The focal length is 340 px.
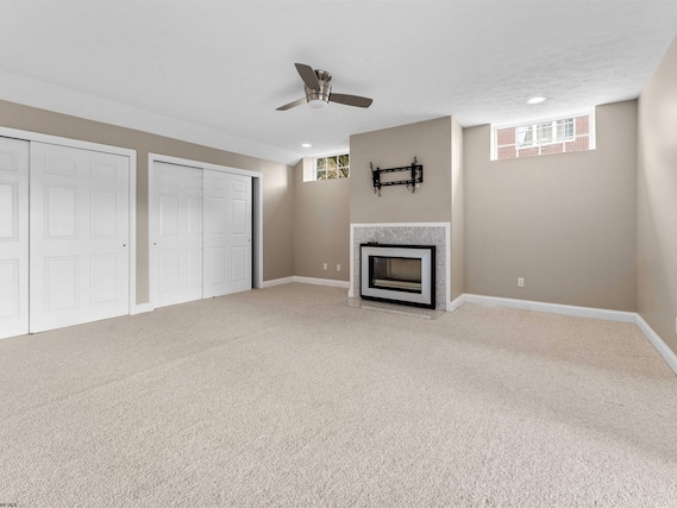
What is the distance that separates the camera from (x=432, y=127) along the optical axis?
4420 millimetres

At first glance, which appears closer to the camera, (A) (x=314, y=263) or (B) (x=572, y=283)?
(B) (x=572, y=283)

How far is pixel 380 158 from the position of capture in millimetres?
4885

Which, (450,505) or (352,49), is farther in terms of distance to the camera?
(352,49)

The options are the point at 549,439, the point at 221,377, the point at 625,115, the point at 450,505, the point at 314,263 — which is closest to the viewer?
the point at 450,505

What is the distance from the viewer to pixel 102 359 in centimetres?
282

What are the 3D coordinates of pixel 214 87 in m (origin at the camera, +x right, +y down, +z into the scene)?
(-1.25, -1.69, 3.46)

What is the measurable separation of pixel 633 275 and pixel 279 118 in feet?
15.2

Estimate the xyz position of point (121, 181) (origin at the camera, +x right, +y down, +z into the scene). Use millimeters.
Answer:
(-2653, -892, 4221)

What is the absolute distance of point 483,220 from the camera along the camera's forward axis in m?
4.71

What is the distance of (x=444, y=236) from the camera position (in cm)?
439

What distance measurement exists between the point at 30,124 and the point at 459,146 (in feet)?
16.1

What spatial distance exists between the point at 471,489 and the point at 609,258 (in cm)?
378

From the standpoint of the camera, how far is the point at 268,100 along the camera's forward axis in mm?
3779

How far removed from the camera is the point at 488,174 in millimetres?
4619

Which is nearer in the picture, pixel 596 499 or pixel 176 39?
pixel 596 499

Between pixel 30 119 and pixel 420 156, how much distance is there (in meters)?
4.34

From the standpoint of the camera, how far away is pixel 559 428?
1761 millimetres

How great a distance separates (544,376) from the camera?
2.40m

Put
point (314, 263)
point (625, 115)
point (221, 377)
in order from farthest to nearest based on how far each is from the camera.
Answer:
point (314, 263) > point (625, 115) > point (221, 377)

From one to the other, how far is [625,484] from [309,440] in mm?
1361

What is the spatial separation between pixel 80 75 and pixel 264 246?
3557 mm

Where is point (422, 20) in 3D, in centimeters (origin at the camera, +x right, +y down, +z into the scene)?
(59, -162, 233)
